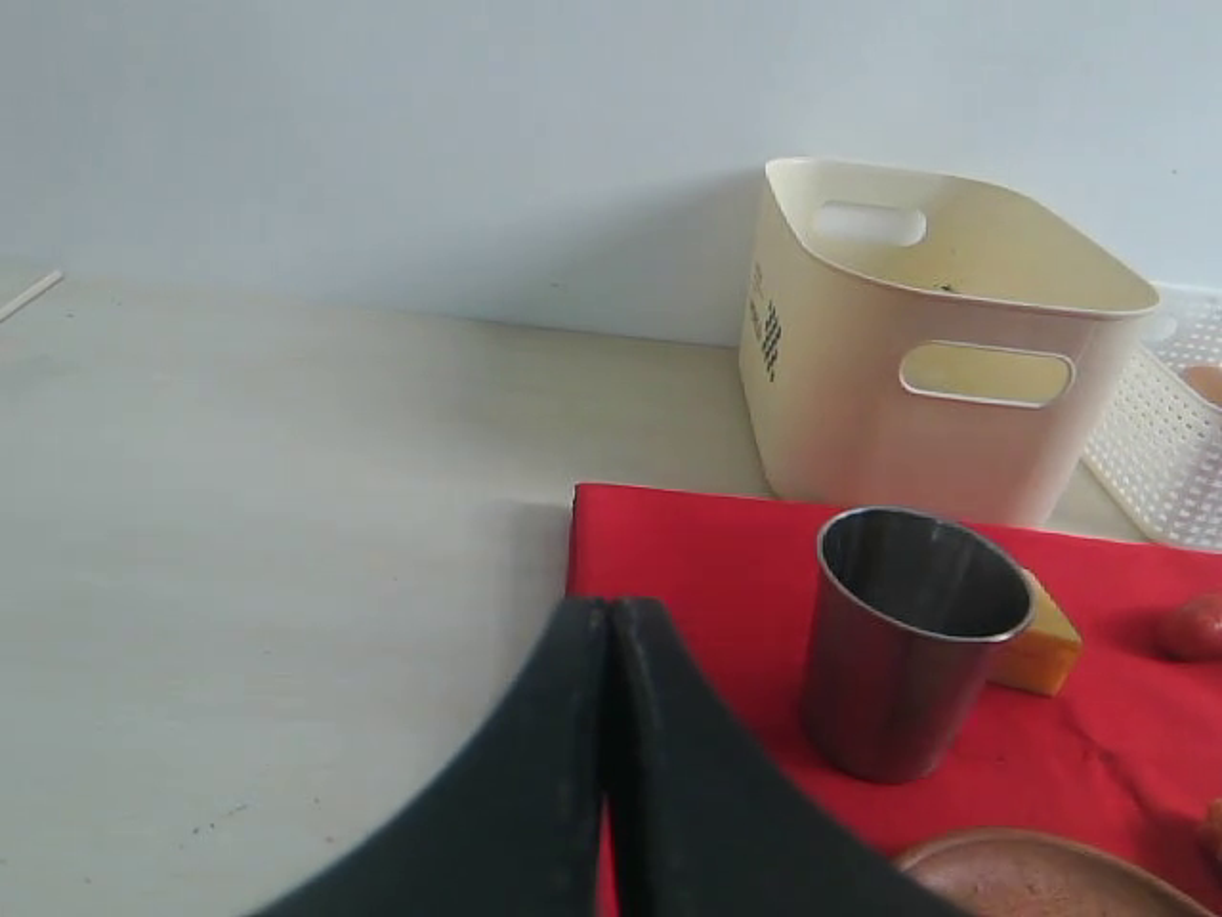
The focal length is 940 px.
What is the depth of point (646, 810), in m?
0.074
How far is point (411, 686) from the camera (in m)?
0.384
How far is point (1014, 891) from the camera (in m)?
0.301
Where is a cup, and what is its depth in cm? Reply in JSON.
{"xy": [911, 642], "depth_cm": 31.1}
